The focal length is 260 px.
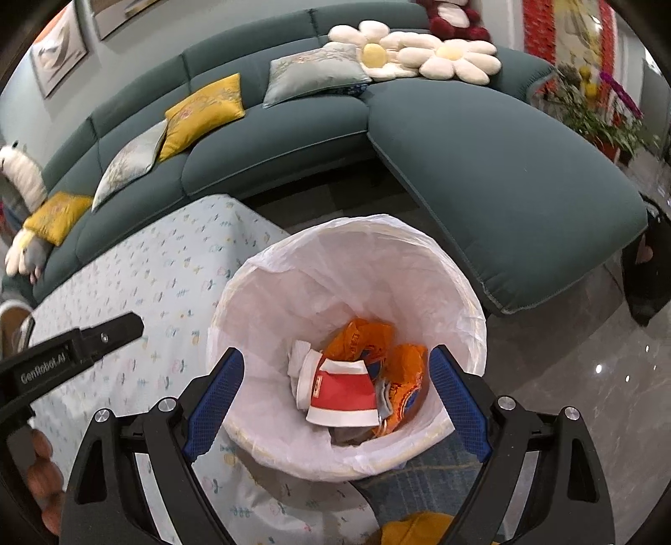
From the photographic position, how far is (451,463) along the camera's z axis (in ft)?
1.505

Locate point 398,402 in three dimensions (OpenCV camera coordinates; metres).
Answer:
(0.075, 0.147, 0.289)

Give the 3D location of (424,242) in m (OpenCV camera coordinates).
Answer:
(0.087, -0.040, 0.248)

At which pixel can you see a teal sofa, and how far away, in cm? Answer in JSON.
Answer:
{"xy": [482, 168], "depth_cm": 42.3}

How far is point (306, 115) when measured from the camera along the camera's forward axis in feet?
2.458

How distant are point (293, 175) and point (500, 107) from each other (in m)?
0.780

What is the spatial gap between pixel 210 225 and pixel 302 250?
204 millimetres

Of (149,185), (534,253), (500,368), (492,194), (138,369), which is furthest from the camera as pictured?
(149,185)

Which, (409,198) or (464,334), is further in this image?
(409,198)

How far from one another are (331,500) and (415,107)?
2.998 feet

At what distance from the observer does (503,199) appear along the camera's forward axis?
0.378 meters

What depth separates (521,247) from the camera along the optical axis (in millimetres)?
337

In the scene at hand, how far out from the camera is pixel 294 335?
1.169 ft

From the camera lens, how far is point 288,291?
1.015 feet

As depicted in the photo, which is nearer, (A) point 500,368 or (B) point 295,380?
(B) point 295,380

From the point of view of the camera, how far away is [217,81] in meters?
0.867

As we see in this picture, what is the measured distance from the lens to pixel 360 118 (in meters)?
0.752

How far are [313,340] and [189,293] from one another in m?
0.193
